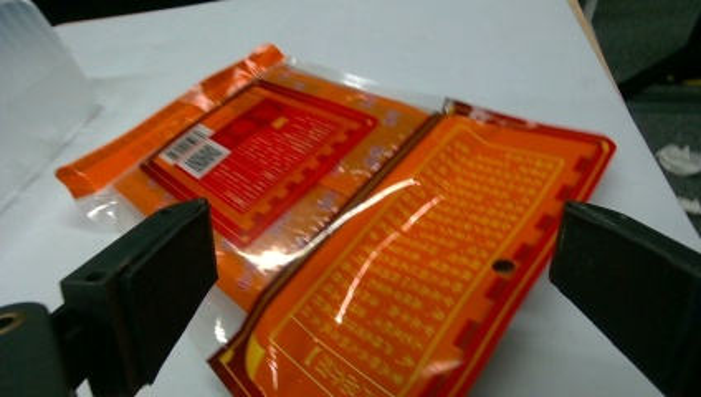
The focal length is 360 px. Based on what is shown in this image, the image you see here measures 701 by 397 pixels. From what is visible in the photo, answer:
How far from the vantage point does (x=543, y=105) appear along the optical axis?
216mm

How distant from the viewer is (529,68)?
0.243m

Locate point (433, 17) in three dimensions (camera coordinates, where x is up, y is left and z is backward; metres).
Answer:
(0.162, -0.076, -0.321)

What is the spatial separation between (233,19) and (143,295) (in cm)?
43.3

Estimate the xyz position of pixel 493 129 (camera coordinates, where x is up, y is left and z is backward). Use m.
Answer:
(0.035, -0.074, -0.184)

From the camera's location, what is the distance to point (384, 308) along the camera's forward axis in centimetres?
12.9

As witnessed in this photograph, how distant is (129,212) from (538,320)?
8.50 inches

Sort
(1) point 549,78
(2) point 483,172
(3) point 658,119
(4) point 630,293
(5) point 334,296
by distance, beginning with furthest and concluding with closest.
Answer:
(3) point 658,119
(1) point 549,78
(2) point 483,172
(5) point 334,296
(4) point 630,293

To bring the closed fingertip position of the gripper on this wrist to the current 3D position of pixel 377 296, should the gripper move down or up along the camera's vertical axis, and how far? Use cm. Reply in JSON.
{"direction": "down", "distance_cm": 3.0}

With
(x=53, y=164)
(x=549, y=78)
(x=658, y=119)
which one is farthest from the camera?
(x=658, y=119)

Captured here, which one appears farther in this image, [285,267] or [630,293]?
[285,267]

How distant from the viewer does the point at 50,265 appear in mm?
208

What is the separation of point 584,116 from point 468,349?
0.165 metres

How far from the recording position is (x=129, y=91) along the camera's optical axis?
344 mm

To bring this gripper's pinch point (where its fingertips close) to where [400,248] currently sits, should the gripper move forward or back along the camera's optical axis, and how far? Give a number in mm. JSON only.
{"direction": "forward", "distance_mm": 33}

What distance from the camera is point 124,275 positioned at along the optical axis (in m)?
0.061

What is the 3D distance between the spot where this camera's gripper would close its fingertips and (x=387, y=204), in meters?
0.050

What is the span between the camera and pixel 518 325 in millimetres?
138

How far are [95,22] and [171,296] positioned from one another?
62.9cm

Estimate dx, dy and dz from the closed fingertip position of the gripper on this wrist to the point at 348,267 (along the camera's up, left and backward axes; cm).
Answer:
(-2.1, 1.0, -3.3)

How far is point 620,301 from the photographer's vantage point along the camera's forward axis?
7.4 cm

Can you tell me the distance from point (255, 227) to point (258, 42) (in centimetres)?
26.2

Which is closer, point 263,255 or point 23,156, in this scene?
point 263,255

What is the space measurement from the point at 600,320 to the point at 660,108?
55.44 inches

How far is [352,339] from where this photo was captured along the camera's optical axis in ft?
0.412

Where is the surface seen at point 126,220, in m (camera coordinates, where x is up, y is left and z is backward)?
(-0.013, 0.132, -0.211)

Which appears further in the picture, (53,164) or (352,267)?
(53,164)
